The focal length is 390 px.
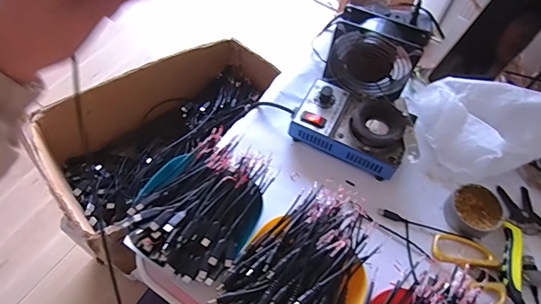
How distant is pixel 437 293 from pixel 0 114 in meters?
0.416

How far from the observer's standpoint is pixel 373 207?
50.8 cm

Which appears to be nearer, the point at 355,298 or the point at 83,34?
the point at 83,34

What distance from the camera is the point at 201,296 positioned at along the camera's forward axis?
40.5 cm

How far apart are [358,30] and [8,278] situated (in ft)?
3.060

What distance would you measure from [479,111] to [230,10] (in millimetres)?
1164

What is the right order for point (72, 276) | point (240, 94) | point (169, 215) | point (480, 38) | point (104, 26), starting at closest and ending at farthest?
point (169, 215)
point (480, 38)
point (240, 94)
point (72, 276)
point (104, 26)

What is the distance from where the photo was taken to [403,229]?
0.490 m

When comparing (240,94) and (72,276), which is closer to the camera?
(240,94)

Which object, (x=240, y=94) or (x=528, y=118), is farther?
(x=240, y=94)

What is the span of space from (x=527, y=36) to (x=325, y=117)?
27.8 centimetres

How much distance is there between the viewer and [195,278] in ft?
1.350

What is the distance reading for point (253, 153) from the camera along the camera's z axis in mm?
487

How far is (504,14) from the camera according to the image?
0.515 metres

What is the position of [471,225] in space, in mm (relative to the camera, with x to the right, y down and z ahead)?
(245, 89, 480)

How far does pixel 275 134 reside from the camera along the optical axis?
55.2 centimetres

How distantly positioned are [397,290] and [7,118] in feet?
1.274

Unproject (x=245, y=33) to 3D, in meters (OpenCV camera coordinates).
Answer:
(-0.094, -0.445, 1.483)

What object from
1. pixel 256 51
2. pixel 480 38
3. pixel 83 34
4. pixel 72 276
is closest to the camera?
pixel 83 34

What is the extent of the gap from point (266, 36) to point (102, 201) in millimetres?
969

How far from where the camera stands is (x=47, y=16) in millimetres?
247

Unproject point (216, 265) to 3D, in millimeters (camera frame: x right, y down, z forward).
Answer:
(-57, 120, 418)

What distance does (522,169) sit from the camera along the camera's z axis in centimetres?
53.4
